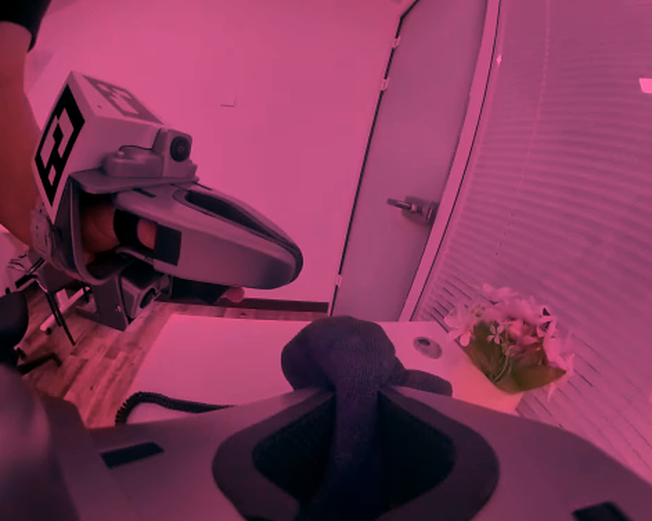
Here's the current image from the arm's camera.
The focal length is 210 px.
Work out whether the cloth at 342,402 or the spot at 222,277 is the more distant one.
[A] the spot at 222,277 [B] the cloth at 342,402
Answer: A
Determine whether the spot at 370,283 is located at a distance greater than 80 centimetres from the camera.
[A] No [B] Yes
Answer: B
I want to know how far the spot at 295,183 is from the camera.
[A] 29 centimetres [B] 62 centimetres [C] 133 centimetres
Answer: C
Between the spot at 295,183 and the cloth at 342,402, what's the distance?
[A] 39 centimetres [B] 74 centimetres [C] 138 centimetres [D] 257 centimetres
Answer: C
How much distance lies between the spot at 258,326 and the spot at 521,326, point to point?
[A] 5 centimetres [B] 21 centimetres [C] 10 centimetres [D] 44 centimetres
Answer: D
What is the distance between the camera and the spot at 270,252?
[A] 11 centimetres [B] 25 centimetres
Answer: A
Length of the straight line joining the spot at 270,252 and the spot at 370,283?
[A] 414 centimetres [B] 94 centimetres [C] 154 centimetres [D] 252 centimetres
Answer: B
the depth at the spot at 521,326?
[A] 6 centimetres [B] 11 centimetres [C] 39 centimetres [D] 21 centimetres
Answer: D
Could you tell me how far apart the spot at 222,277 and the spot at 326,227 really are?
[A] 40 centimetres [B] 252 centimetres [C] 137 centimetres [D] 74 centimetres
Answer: C
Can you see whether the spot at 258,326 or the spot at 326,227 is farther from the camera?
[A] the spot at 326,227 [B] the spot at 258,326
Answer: A
